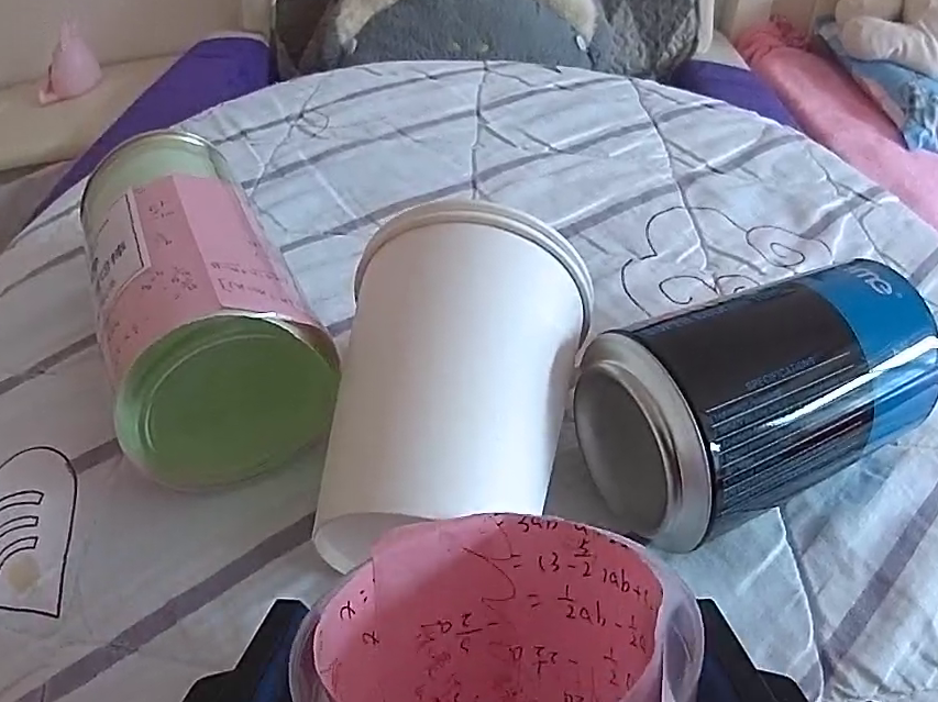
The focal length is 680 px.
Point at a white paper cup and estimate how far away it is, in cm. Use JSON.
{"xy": [451, 381], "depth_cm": 15.8}
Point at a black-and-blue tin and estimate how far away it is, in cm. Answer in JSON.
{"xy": [770, 393], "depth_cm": 16.2}
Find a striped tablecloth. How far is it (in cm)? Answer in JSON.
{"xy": [891, 593], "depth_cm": 18.1}
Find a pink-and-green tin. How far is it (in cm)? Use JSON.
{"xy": [196, 326], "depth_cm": 15.5}
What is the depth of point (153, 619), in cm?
16.6
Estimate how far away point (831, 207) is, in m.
0.34
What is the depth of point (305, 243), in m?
0.28
